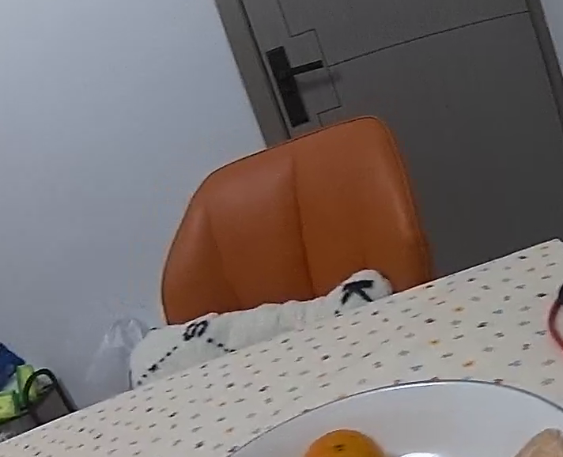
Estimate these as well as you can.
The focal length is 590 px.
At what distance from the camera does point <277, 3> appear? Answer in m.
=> 1.62 m.
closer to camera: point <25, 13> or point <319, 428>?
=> Point <319, 428>.
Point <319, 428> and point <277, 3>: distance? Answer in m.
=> 1.53 m.
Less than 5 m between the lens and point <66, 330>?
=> Yes.
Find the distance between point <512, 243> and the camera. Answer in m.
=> 1.68 m.
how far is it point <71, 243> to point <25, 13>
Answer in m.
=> 0.77 m.
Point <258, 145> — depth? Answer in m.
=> 1.73 m.
